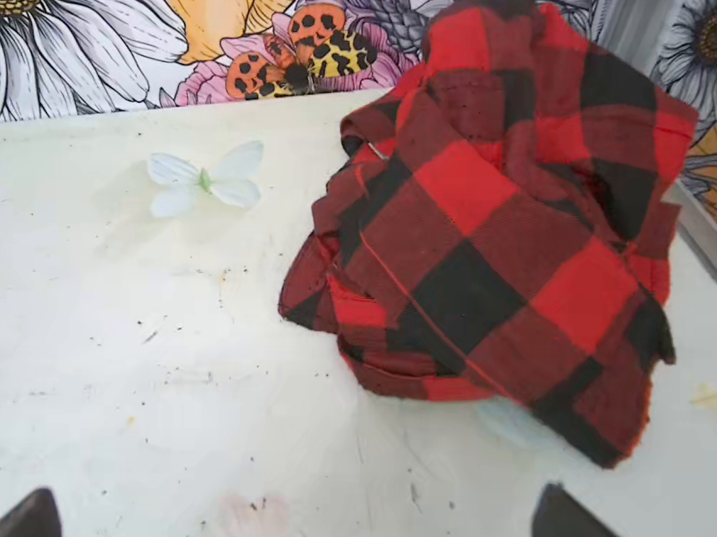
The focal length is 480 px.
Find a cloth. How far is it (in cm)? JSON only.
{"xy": [480, 266], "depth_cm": 21.3}
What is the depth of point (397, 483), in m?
0.231
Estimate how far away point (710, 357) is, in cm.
26.2
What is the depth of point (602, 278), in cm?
20.7
